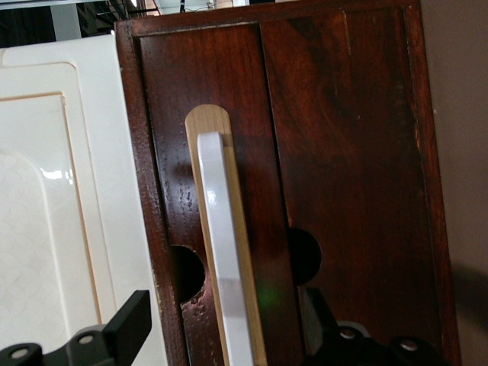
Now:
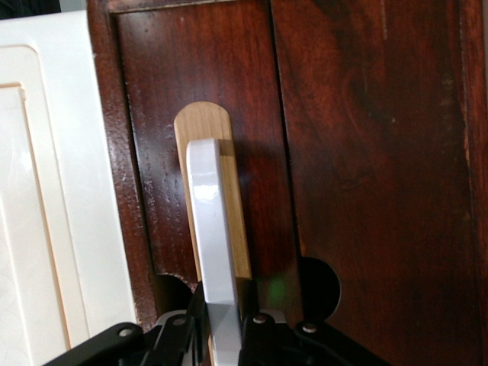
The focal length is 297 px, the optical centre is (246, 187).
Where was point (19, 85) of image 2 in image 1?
[61, 93]
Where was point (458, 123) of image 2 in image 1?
[409, 118]
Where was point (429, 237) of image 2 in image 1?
[391, 210]
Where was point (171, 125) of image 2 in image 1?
[182, 123]
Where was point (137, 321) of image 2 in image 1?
[155, 285]
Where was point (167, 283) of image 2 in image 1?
[179, 252]
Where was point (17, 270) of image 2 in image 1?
[55, 244]
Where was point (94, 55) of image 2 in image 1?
[121, 69]
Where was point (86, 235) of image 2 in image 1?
[113, 214]
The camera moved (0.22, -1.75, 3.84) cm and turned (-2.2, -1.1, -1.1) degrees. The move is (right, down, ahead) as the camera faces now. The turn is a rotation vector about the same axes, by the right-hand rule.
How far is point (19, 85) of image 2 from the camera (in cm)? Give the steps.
Match in image 1: (61, 93)
Lens distortion: small
With the camera's turn undone = (61, 93) rotated by (2.2, 1.1, 1.1) degrees = (68, 78)
Shift in x = 68 - 19 = 49 px
Pixels from centre = 68 - 246 = -178 px
Depth = (focal length * move right - pixels from centre * move ahead) / shift = (297 * 0.22 - (-178) * 3.84) / 49 = (65.34 - (-683.52)) / 49 = 748.86 / 49 = 15.3 cm
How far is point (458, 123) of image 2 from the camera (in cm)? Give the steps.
Match in image 1: (409, 118)
Lens distortion: small
With the camera's turn undone = (409, 118) rotated by (2.2, 1.1, 1.1) degrees = (420, 108)
Shift in x = 420 - 458 = -38 px
Pixels from centre = 420 - 246 = 174 px
Depth = (focal length * move right - pixels from centre * move ahead) / shift = (297 * 0.22 - 174 * 3.84) / (-38) = (65.34 - 668.16) / (-38) = -602.82 / (-38) = 15.9 cm
